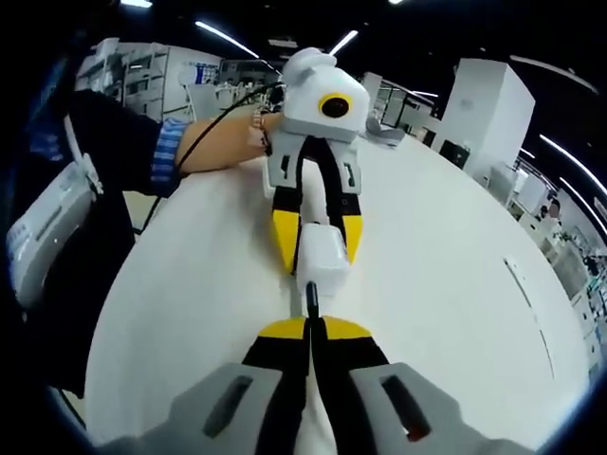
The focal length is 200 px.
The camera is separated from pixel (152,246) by 14.4 centimetres.
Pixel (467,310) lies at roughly 16.3 centimetres from the camera.
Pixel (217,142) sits 24.2 centimetres from the camera.
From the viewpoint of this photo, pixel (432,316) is 15.4 centimetres away.
